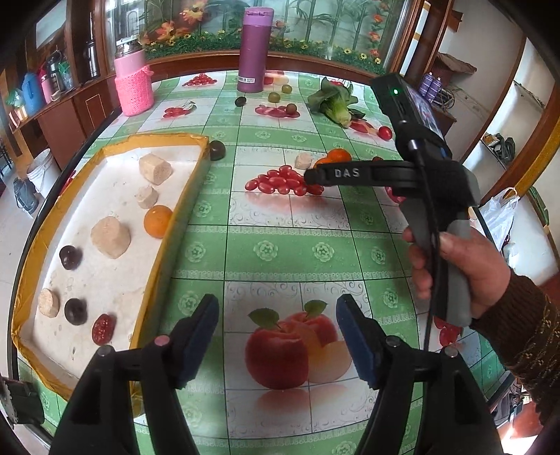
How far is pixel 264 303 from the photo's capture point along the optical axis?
0.580ft

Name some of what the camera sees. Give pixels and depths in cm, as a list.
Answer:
- orange (337, 155): 25.2 cm

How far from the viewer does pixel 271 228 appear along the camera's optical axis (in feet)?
0.72

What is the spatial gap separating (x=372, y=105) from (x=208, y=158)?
0.52 metres

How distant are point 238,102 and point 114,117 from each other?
29.0cm

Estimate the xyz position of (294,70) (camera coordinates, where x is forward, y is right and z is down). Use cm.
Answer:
(91.5, 9.7, -95.1)

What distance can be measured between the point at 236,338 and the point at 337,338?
0.09 metres

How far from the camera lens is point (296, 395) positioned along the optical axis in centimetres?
14.0

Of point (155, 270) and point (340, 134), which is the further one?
point (340, 134)

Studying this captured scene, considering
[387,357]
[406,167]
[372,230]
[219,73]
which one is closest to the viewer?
[387,357]

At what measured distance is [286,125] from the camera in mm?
334

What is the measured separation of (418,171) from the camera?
115 millimetres

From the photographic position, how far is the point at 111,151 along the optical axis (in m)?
0.23

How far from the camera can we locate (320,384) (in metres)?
0.15

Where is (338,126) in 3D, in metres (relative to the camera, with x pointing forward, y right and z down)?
(0.366, 0.120, -0.224)

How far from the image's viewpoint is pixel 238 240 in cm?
20.7

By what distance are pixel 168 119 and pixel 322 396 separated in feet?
1.52

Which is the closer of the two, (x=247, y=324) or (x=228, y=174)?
(x=247, y=324)
